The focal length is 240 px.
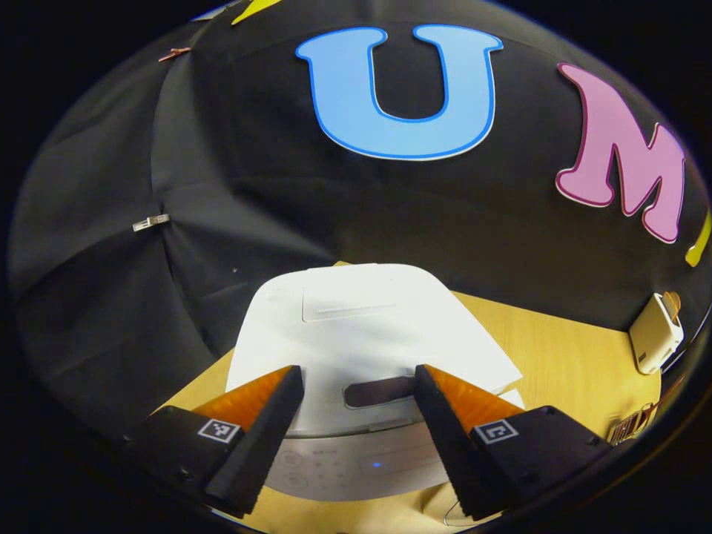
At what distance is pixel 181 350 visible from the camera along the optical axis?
1.873 feet

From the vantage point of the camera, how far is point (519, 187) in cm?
28.3

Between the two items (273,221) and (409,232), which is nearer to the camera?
(409,232)

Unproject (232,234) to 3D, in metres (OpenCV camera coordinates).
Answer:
(-0.345, -0.104, 0.597)

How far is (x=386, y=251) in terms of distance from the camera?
1.698 feet

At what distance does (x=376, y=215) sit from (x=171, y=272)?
1.931 feet

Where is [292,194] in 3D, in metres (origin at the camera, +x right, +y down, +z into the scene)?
(-0.141, -0.183, 0.493)

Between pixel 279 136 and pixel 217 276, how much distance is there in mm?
484

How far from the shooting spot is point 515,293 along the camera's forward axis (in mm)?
434

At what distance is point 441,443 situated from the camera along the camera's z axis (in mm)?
78

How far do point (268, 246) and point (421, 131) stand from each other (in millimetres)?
515

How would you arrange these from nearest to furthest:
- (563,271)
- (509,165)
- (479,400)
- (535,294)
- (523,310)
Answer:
(479,400), (509,165), (563,271), (535,294), (523,310)

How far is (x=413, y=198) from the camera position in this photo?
1.273ft

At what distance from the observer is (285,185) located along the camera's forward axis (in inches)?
18.91

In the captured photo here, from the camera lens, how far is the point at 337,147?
1.200 ft

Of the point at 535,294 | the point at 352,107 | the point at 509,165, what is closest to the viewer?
the point at 509,165

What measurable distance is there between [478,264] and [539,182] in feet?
0.73

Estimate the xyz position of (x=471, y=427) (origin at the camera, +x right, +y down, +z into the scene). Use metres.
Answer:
(0.048, 0.077, 0.069)

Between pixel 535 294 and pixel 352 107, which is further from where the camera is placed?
pixel 535 294

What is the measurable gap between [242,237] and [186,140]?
365 mm

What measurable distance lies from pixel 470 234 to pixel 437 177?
0.435ft

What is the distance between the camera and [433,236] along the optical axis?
1.418ft

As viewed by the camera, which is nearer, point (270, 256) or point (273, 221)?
point (273, 221)
